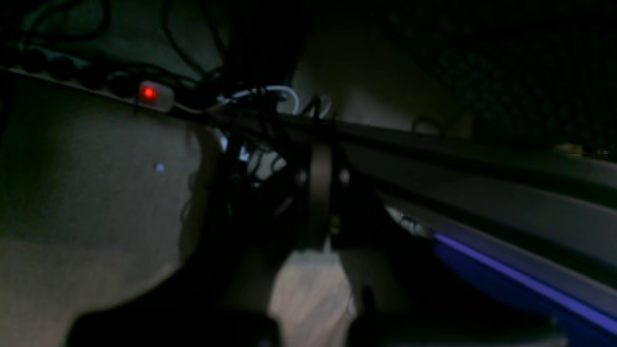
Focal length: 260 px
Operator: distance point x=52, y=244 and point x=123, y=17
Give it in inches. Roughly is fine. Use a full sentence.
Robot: As the crow flies, point x=52, y=244 to point x=123, y=17 is 19 in.
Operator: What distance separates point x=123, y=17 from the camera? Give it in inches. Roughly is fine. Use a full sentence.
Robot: In camera coordinates, point x=123, y=17 has a depth of 19 in.
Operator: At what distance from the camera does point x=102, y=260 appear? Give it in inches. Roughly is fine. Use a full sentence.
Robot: From the lens, point x=102, y=260 is about 23 in away.
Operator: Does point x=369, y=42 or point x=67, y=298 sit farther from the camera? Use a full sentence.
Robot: When point x=369, y=42 and point x=67, y=298 are compared by camera distance, the farther is point x=369, y=42.
